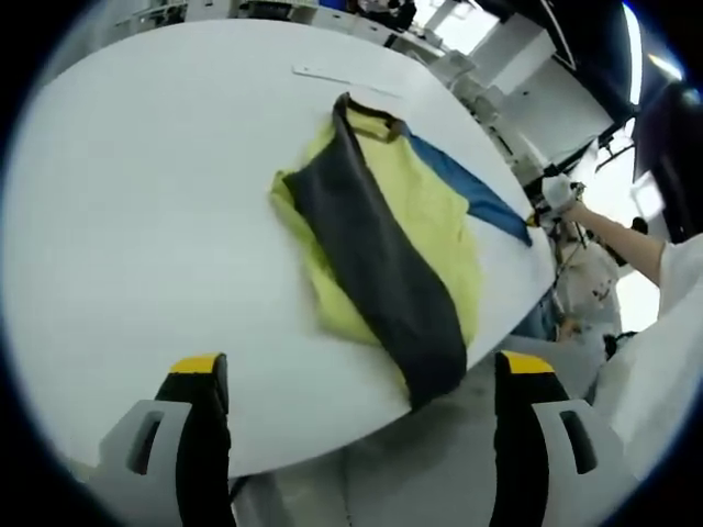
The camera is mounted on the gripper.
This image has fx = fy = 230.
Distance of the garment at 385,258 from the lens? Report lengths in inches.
8.7 in
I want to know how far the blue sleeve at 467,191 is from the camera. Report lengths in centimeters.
39.0 cm
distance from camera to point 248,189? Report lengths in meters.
0.213 m
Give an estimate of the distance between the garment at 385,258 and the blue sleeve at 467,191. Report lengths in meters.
0.274 m
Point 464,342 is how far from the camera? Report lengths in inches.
9.3 in
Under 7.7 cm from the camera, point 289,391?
No
